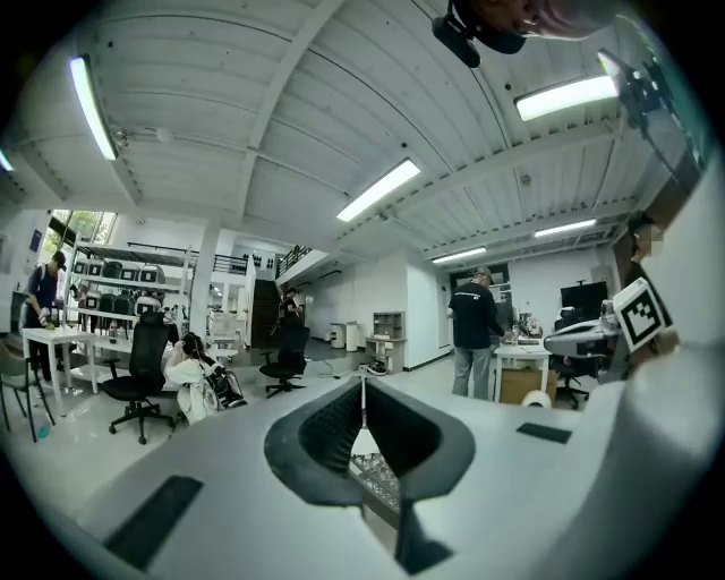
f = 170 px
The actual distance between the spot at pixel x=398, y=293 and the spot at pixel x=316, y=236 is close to 2.2 meters.
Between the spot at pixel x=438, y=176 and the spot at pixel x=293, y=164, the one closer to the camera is the spot at pixel x=293, y=164.
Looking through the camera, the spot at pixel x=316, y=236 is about 3.5 meters away.
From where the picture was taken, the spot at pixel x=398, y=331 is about 3.7 meters away.
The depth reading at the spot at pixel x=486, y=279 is 1.6 meters.
